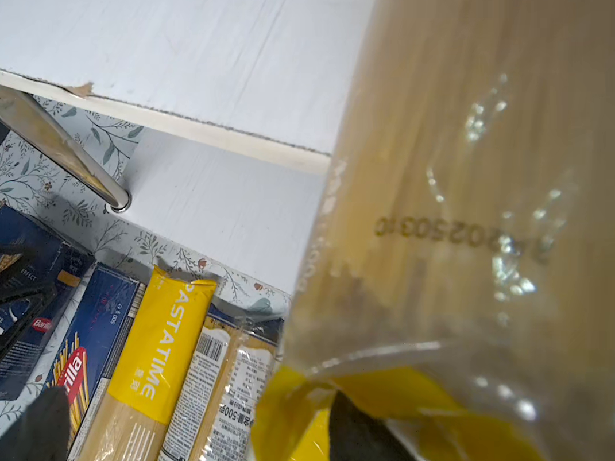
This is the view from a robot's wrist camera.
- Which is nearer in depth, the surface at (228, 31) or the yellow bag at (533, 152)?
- The yellow bag at (533, 152)
